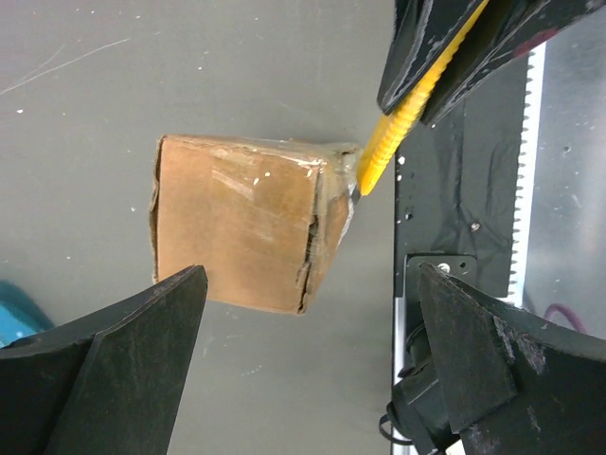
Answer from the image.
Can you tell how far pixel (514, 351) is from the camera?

0.077 m.

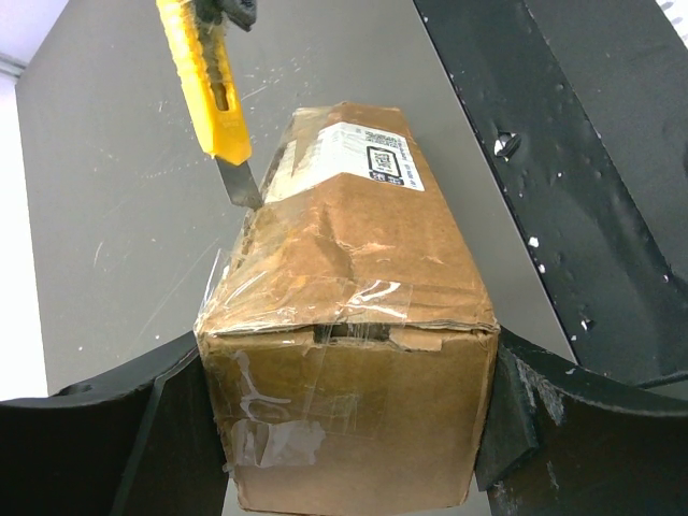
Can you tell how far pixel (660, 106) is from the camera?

0.225 m.

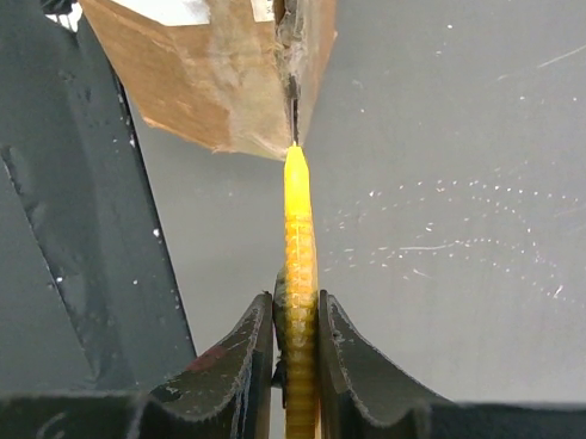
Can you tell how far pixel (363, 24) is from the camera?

0.269 m.

